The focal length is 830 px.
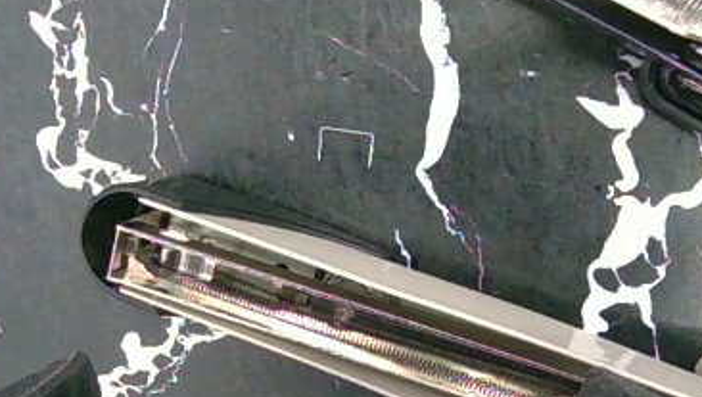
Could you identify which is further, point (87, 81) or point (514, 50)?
point (87, 81)

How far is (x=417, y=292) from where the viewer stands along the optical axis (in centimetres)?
16.9

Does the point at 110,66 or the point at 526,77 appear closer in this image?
the point at 526,77

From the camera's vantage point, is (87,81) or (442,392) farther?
(87,81)

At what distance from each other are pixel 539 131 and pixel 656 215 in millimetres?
31

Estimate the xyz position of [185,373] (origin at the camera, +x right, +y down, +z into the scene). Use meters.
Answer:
(-0.044, 0.046, 0.215)

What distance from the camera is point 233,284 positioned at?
173 mm

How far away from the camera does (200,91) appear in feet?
0.654

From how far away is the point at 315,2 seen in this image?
188 millimetres

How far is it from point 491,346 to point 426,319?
0.014 meters

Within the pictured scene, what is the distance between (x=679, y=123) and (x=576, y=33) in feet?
0.093

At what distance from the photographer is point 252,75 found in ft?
0.641

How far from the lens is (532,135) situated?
0.181m

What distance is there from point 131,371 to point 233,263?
0.065 meters

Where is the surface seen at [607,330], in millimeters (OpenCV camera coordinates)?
(57, 30, 184)

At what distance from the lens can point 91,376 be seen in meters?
0.144

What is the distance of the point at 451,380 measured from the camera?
0.166 m

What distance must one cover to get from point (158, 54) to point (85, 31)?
2.0cm

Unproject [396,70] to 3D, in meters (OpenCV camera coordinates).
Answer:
(0.010, -0.028, 0.186)

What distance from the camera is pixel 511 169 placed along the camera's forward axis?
0.602 feet

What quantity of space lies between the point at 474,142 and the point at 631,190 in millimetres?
35
